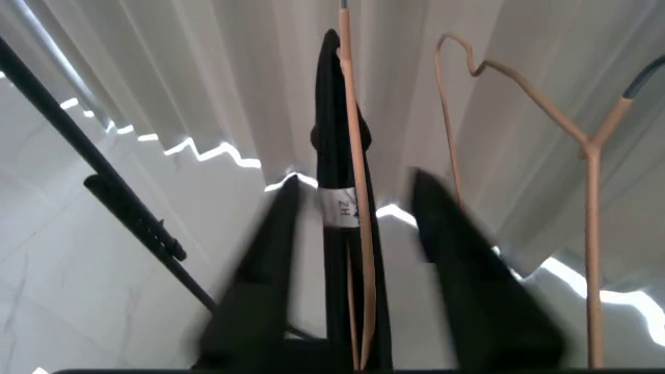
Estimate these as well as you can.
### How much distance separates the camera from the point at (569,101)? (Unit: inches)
I'd estimate 25.5 inches.

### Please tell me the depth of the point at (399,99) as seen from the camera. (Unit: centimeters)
Maybe 83.4 centimeters.

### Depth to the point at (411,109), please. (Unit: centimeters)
It's roughly 84.5 centimeters from the lens.

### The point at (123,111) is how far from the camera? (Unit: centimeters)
It's about 143.7 centimeters away.

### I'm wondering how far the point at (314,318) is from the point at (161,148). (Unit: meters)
Somewhere around 1.014 meters.

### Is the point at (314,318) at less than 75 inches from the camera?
yes

